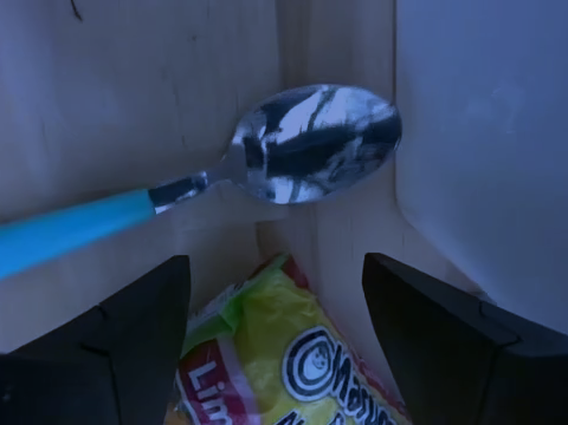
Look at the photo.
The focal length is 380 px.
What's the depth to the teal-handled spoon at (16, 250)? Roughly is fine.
approximately 114 millimeters
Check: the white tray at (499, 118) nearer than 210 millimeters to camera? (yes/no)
yes
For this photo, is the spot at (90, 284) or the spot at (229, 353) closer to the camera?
the spot at (229, 353)
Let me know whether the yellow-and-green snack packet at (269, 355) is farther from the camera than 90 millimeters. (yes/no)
yes
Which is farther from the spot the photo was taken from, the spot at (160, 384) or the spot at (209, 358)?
the spot at (209, 358)
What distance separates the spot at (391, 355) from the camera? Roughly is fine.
approximately 106 millimeters
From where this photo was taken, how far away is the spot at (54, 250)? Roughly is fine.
approximately 117 millimeters
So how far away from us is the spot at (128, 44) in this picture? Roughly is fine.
approximately 115 millimeters
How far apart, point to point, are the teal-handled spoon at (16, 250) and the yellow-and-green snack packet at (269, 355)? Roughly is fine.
approximately 85 millimeters
